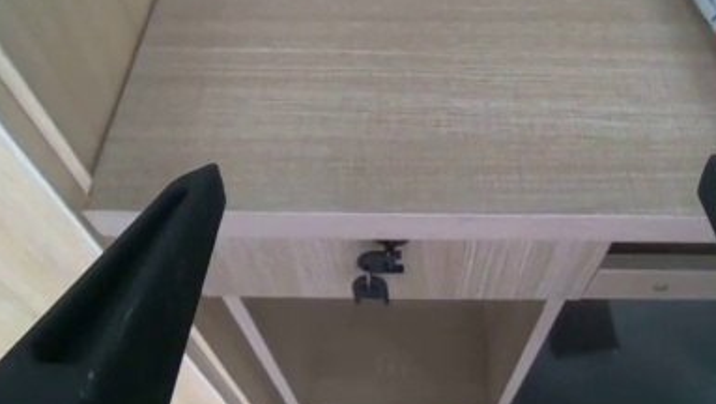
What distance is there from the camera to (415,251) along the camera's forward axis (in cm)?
39.9

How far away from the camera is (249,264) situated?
0.409 meters

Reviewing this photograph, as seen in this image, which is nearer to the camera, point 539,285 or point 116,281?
point 116,281

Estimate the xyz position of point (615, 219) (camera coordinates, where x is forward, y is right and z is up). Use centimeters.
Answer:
(33.2, 14.4, -1.0)

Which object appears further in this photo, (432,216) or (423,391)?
(423,391)

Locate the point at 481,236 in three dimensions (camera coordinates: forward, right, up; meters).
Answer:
(0.350, 0.072, -0.021)

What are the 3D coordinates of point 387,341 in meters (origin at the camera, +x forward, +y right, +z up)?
(0.889, 0.045, -0.203)

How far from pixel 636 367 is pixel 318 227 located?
82.2cm

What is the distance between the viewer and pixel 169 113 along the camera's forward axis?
1.265ft

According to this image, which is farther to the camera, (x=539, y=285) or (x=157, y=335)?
(x=539, y=285)

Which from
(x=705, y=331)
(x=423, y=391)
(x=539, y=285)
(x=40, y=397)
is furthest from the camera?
(x=705, y=331)

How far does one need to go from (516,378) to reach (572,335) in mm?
366

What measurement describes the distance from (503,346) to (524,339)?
137 millimetres

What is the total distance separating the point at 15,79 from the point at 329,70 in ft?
0.577

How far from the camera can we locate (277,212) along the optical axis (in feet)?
1.117

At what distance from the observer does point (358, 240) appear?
37.0cm

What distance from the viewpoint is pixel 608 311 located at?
101.8cm

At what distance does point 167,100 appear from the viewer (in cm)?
39.1

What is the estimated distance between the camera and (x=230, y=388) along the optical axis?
688 millimetres

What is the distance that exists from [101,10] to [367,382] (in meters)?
0.628

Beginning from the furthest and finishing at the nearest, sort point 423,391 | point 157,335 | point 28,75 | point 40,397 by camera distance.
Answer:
point 423,391 > point 28,75 > point 157,335 > point 40,397

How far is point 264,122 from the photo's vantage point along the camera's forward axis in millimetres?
377

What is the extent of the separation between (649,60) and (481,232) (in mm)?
174
